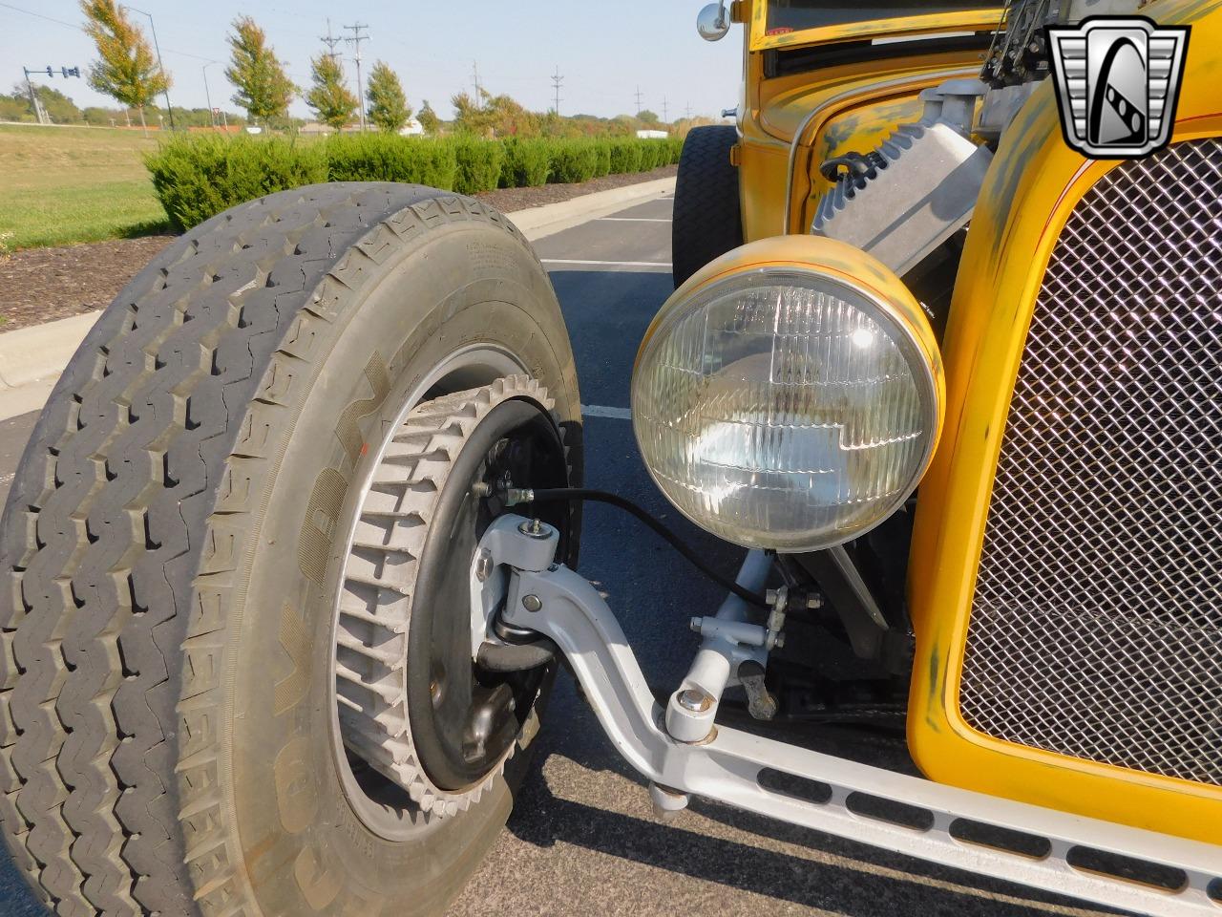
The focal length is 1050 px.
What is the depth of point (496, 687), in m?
0.847
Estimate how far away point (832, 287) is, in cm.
58.9
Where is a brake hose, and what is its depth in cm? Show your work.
Location: (641, 516)
Endpoints: (511, 489), (770, 607)
Size in the image = √((770 − 511)² + (607 − 489)²) = 285 px
Real size ≈ 23.1 cm
Depth = focal length × real size ÷ size in the image = 1050 × 23.1 ÷ 285 = 85.1 cm
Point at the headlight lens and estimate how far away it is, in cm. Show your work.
Location: (786, 410)
Endpoints: (632, 383), (937, 435)
Size in the image = √((937 − 632)² + (435 − 383)²) = 309 px
Real size ≈ 18.1 cm
Depth = focal length × real size ÷ size in the image = 1050 × 18.1 ÷ 309 = 61.5 cm
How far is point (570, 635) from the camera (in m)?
0.785
